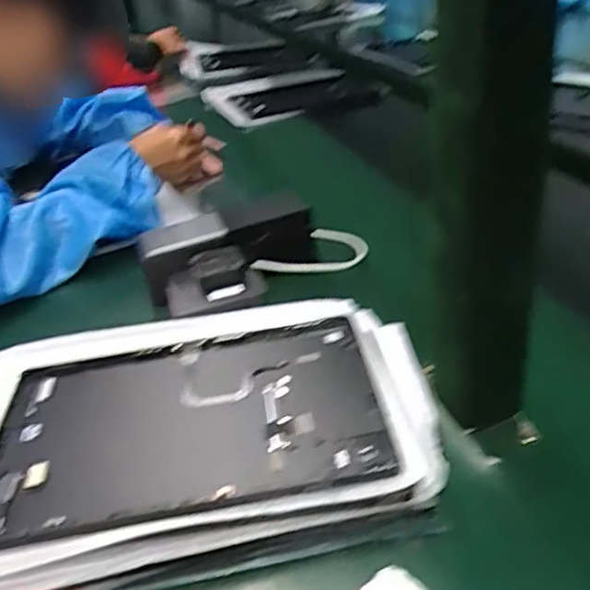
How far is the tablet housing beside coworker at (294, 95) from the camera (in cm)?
113.9
